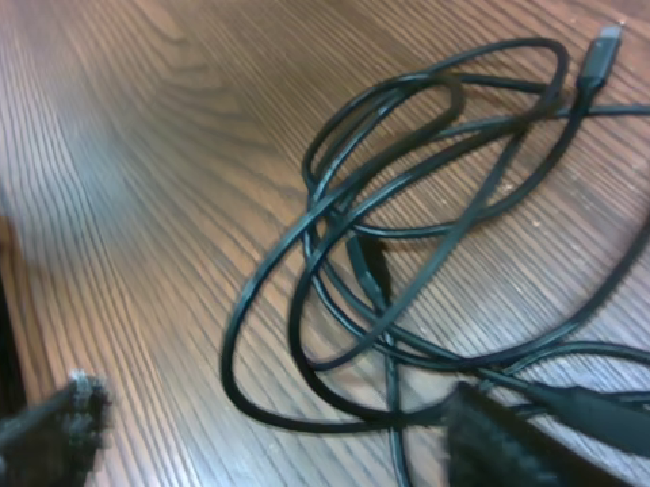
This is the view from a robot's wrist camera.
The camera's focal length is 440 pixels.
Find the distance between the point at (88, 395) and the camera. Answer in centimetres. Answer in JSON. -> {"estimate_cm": 8.0}
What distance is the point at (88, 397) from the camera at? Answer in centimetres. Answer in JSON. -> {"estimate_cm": 8.0}
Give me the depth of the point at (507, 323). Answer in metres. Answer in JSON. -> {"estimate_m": 0.183}
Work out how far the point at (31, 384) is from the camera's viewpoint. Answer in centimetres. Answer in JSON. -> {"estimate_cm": 24.6}
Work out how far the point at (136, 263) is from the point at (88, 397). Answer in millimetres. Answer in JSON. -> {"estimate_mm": 188}
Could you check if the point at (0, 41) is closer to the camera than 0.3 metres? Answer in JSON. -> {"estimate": false}
